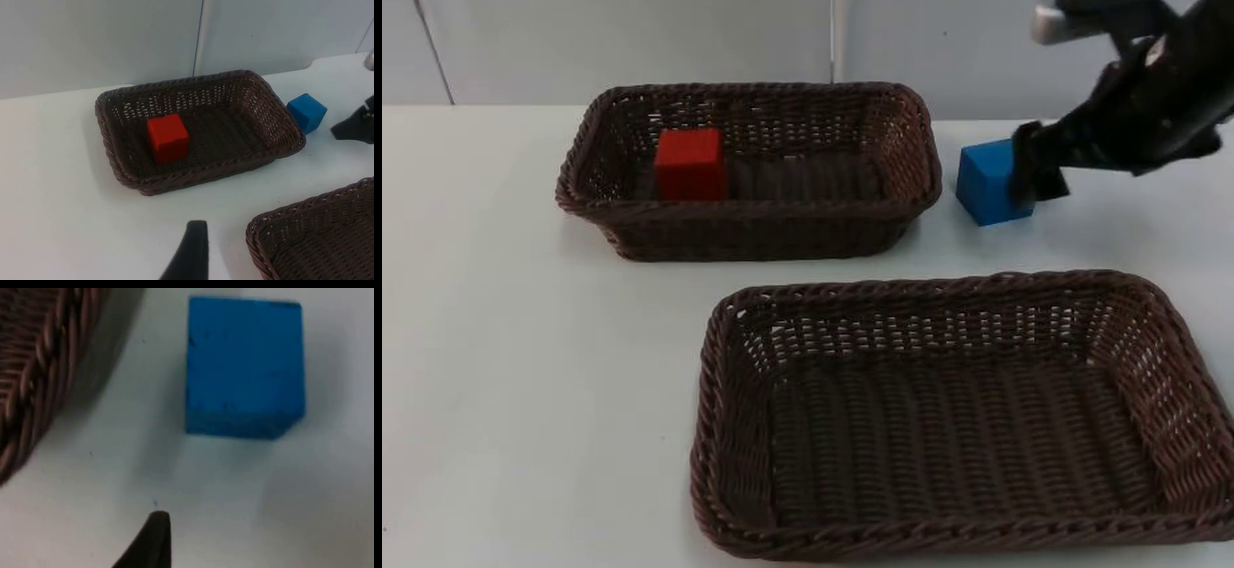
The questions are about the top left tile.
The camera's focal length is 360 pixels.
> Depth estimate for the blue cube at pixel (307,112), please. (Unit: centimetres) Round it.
Close to 61 centimetres.
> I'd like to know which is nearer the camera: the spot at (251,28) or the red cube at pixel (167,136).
The red cube at pixel (167,136), it seems.
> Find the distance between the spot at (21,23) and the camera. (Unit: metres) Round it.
Roughly 0.54 metres from the viewpoint.
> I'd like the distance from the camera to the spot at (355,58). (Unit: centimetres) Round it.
Depth: 82 centimetres.
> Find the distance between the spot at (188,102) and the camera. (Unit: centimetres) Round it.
About 62 centimetres from the camera.
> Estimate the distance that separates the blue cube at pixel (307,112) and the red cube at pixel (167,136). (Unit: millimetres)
My estimate is 254 millimetres.
